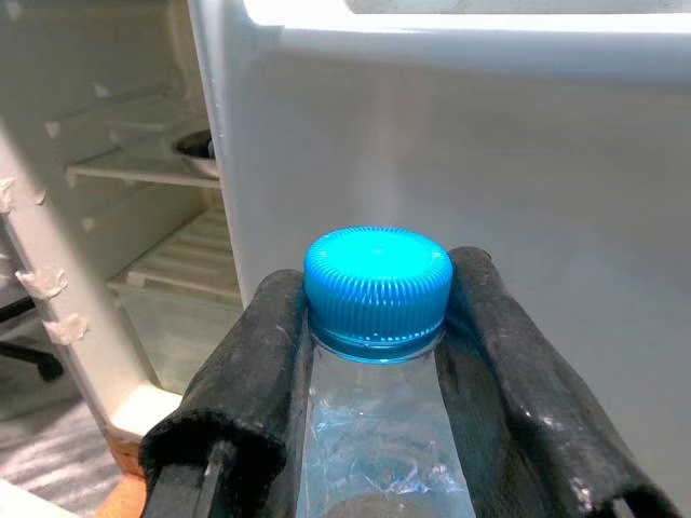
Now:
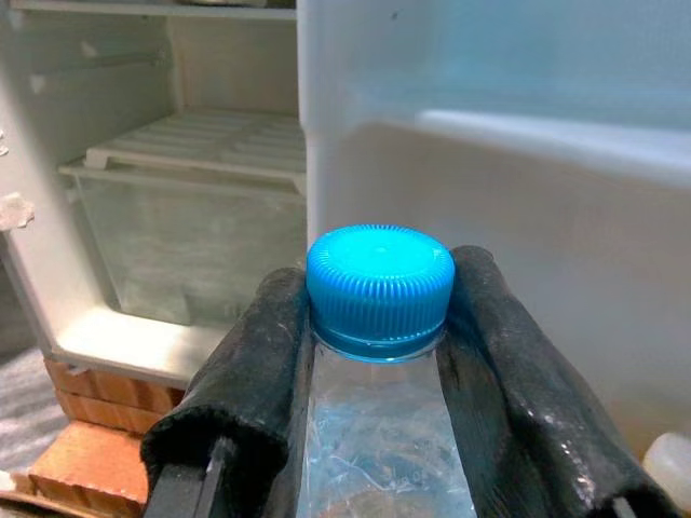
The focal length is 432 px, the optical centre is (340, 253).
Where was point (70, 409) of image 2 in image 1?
[123, 464]
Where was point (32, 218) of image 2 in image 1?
[88, 329]
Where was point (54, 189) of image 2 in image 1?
[103, 301]
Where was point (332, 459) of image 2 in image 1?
moved
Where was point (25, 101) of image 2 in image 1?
[79, 241]
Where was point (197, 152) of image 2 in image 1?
[216, 273]
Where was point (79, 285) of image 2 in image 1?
[126, 371]
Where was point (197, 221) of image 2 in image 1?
[219, 329]
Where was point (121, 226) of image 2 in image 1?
[158, 327]
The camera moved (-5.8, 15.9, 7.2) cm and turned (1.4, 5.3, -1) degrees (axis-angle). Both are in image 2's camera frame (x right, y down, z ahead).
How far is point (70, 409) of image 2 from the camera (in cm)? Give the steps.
Match in image 1: (123, 464)
Lens distortion: small
Corrected for the turn = (123, 464) rotated by (-1.4, -5.3, 1) degrees = (63, 485)
Parallax in y = 485 - 409 = 76 px
Pixels from centre = 485 - 253 = 232 px
Depth = (focal length * move down - pixels from centre * move ahead) / parallax = (432 * 15.9 - 232 * 7.2) / 76 = (6868.8 - 1670.4) / 76 = 5198.4 / 76 = 68.4 cm
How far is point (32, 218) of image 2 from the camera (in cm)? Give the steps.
Match in image 1: (88, 329)
Lens distortion: small
Corrected for the turn = (88, 329) rotated by (-1.4, -5.3, 1) degrees = (28, 340)
Parallax in y = 340 - 218 = 122 px
Pixels from centre = 340 - 253 = 87 px
Depth = (focal length * move down - pixels from centre * move ahead) / parallax = (432 * 15.9 - 87 * 7.2) / 122 = (6868.8 - 626.4) / 122 = 6242.4 / 122 = 51.2 cm
